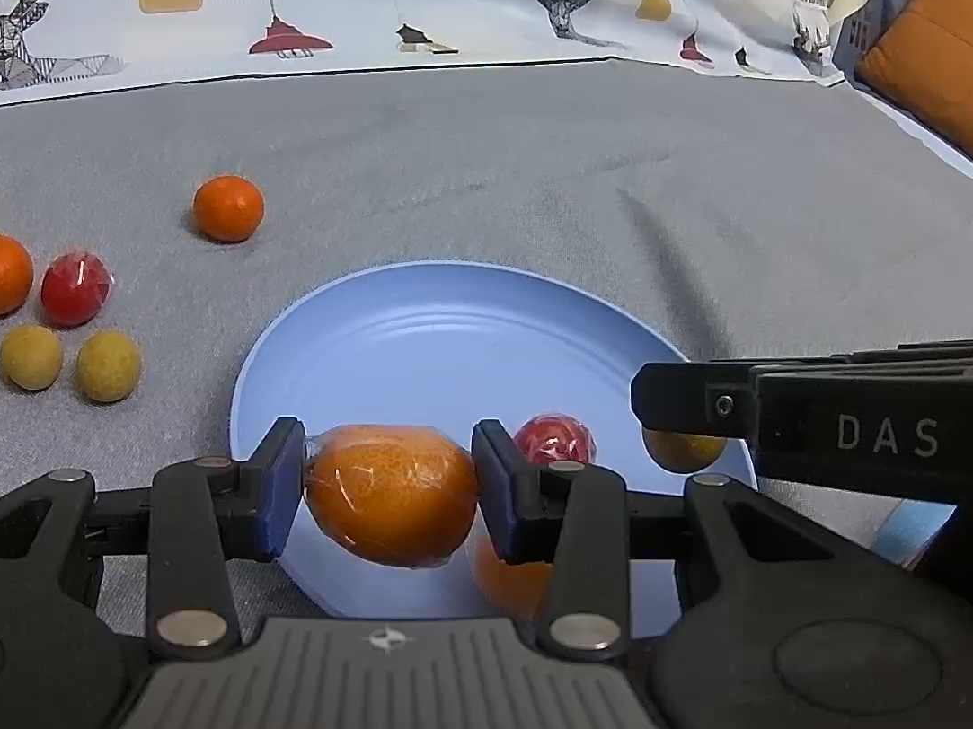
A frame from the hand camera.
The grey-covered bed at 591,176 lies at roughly 0.47 m from the camera.
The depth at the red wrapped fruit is 0.22 m.
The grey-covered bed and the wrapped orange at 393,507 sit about 0.40 m from each other.
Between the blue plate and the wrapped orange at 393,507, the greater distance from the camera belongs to the blue plate.
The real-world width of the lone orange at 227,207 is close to 0.04 m.
